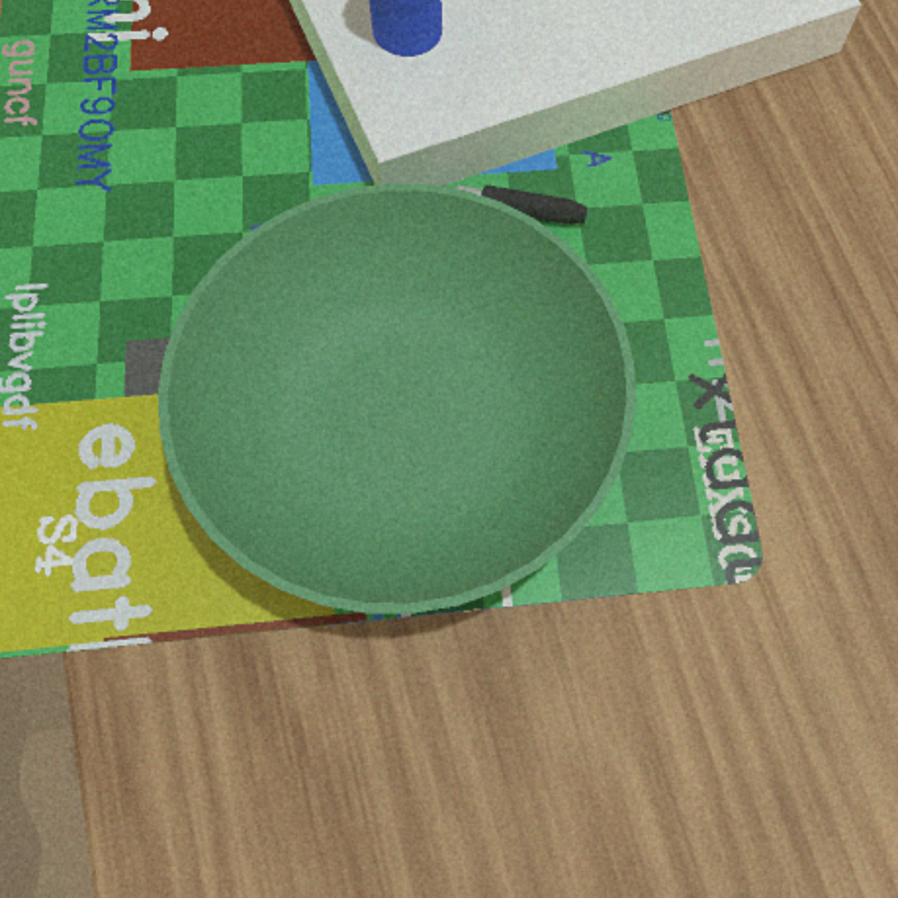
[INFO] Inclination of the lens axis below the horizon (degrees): 68°
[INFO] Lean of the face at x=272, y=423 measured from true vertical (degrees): 59°
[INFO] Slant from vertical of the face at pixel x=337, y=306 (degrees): 54°
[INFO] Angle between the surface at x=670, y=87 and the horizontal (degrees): 90°
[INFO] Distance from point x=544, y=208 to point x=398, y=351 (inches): 3.1 inches
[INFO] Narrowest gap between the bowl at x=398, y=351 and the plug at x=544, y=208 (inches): 1.2 inches
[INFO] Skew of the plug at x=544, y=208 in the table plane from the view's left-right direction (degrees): 12°
